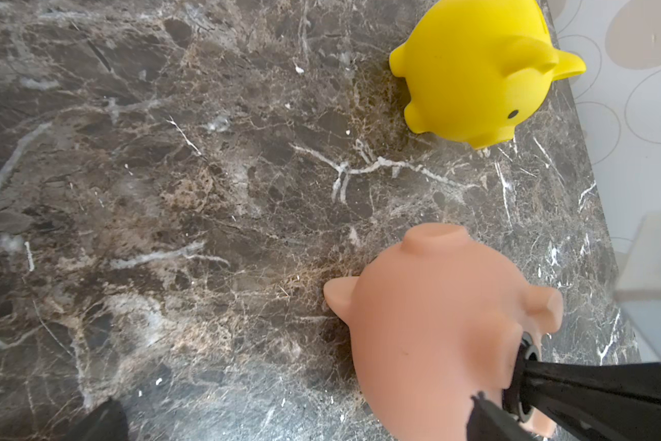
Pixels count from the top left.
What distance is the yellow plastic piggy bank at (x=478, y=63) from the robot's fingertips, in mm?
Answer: Approx. 255 millimeters.
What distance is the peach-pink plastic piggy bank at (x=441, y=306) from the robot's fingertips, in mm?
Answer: Approx. 100 millimeters.
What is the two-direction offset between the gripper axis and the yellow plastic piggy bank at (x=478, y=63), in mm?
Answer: Right 132 millimeters, then up 75 millimeters.
